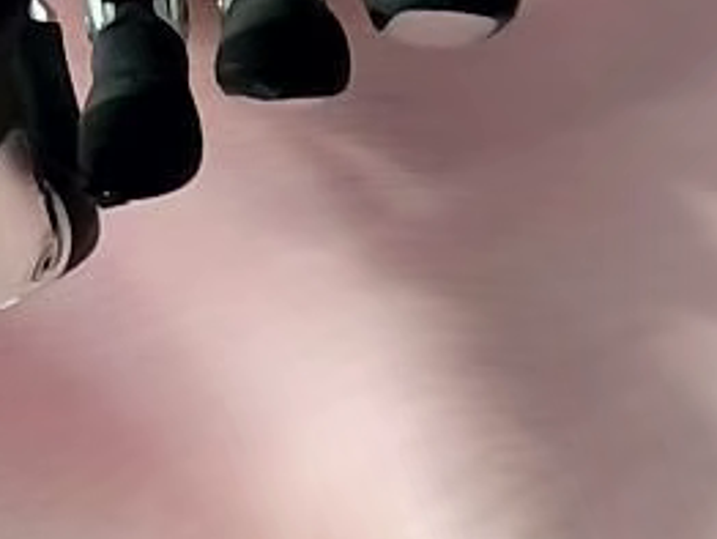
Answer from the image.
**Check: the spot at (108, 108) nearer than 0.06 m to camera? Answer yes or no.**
No.

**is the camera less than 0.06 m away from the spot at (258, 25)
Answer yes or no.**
No.

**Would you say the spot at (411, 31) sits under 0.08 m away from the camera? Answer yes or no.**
No.

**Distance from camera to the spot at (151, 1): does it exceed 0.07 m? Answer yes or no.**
Yes.

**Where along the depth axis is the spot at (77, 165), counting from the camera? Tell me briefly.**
The spot at (77, 165) appears at a camera distance of 0.113 m.

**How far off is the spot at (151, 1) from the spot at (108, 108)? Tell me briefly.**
The spot at (108, 108) and the spot at (151, 1) sit about 0.027 m from each other.

